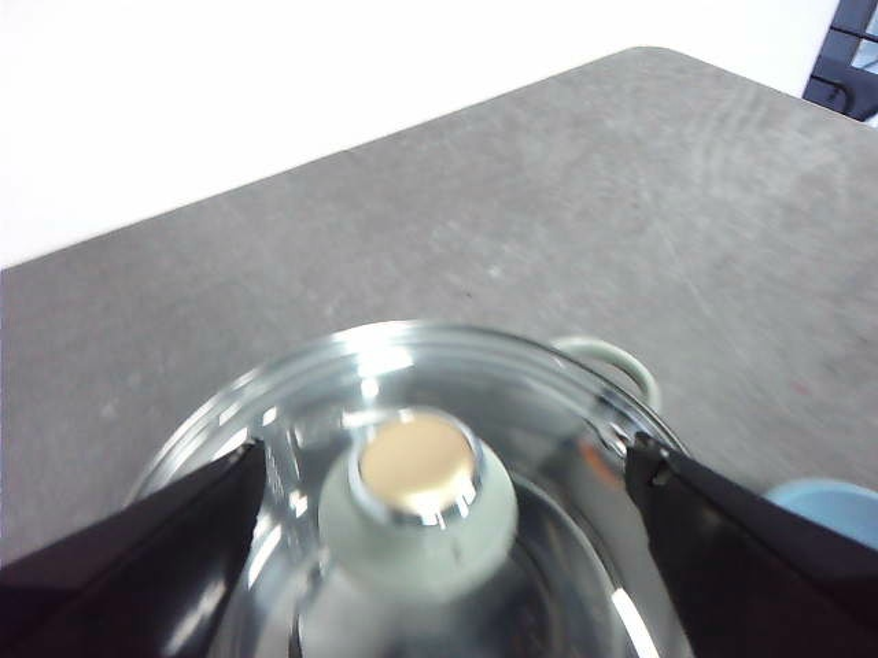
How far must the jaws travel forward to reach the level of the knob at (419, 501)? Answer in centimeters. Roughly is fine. 5 centimeters
